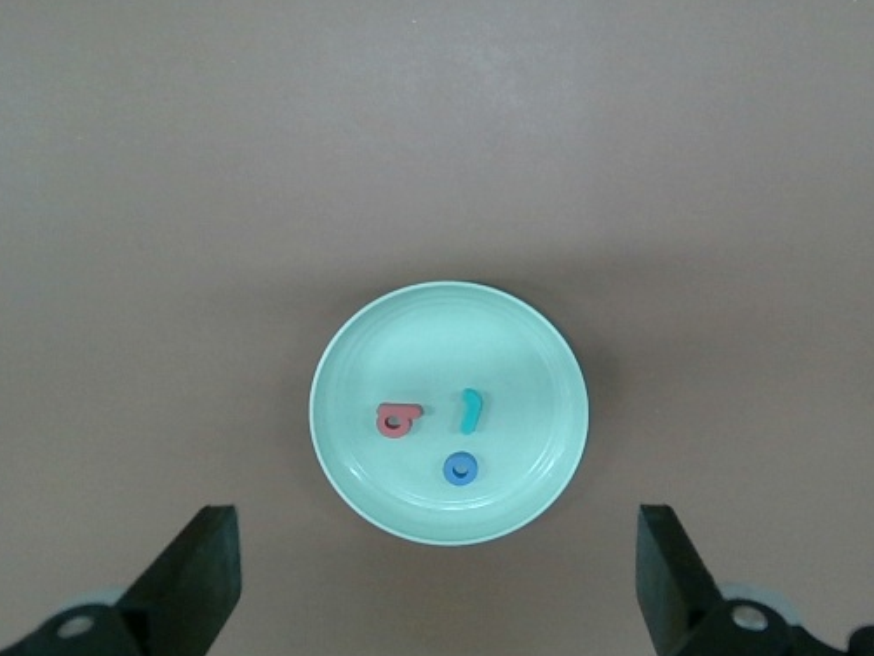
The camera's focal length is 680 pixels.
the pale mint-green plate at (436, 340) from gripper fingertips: 33 cm.
